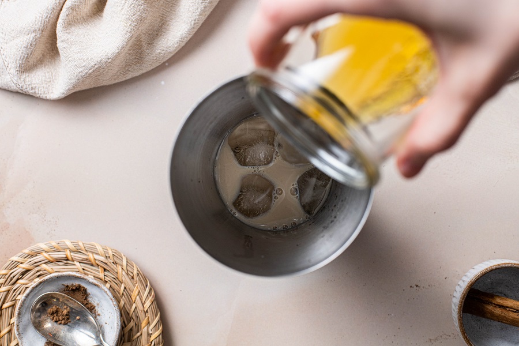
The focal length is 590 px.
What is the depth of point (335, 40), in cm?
21.6
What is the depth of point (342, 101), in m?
0.210
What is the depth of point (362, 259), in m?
0.370
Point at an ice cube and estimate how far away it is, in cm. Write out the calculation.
Pixel: (252, 142)
Edges: (251, 165), (255, 116)
Apparent size = √((255 − 251)² + (165 − 116)²) = 49 px
Real size ≈ 3.1 cm
Depth = focal length × real size ÷ apparent size = 590 × 3.1 ÷ 49 = 37.3 cm
